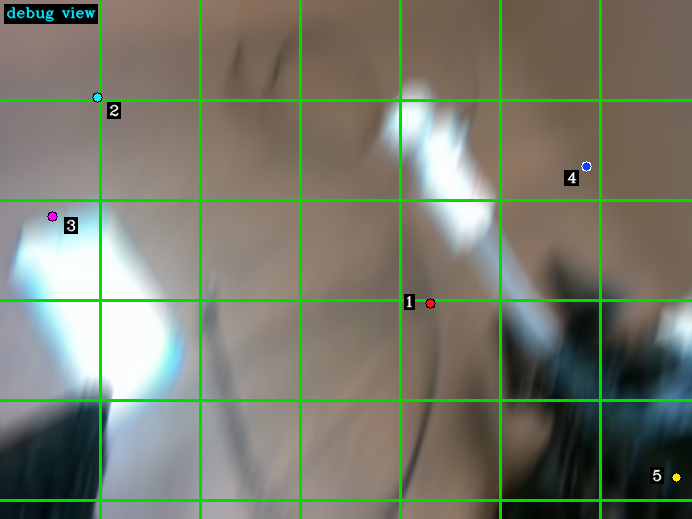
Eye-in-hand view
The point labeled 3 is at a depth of 16in.
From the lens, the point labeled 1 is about 23in away.
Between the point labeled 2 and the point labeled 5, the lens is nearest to the point labeled 5.
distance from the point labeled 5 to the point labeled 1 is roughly 20in
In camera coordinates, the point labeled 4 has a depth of 34in.
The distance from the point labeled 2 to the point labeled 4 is 32in.
